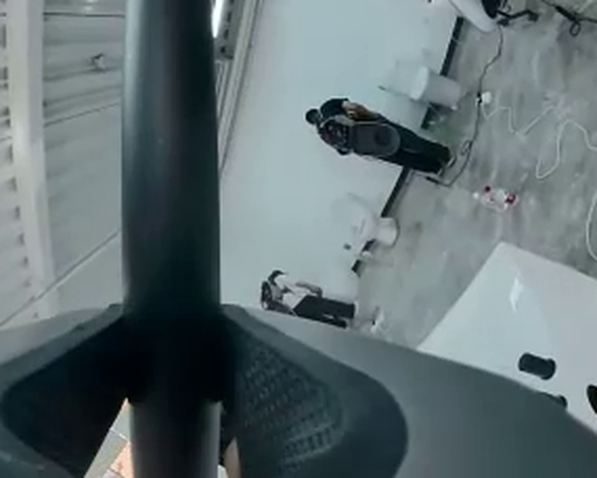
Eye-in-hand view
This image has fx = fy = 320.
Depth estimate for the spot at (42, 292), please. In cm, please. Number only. 192.2
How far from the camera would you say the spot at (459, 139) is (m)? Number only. 2.967
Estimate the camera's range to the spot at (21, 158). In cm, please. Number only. 128.9
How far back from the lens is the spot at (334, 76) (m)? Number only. 3.733
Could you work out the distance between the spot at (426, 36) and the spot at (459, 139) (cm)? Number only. 141.6
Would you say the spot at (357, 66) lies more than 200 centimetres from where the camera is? yes
